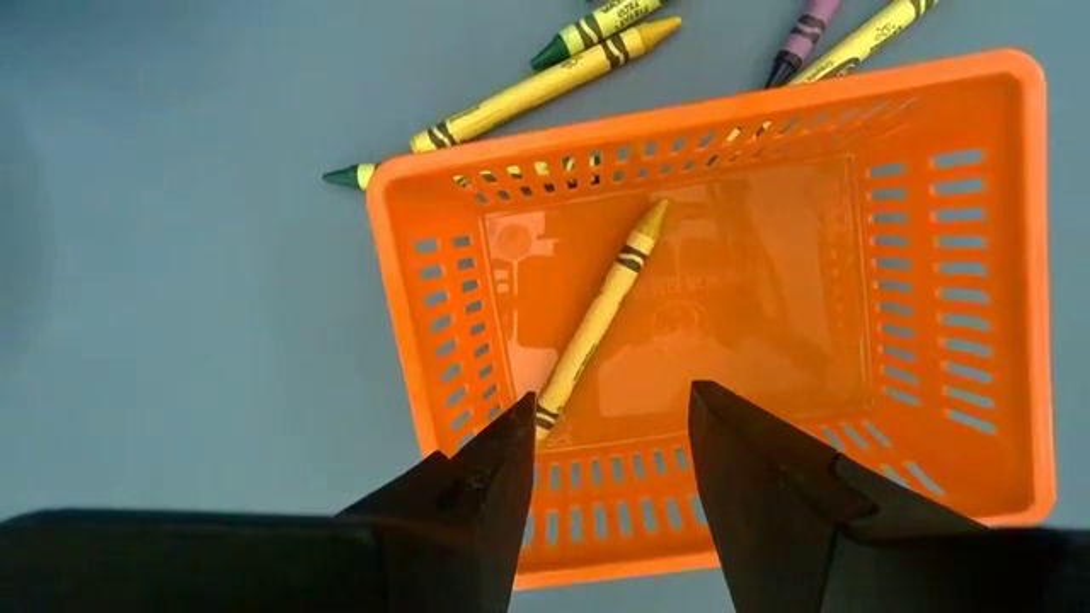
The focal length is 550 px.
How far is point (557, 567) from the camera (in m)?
0.147
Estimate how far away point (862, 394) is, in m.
0.186
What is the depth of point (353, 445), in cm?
20.4
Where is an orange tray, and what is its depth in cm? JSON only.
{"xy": [428, 324], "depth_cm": 13.9}
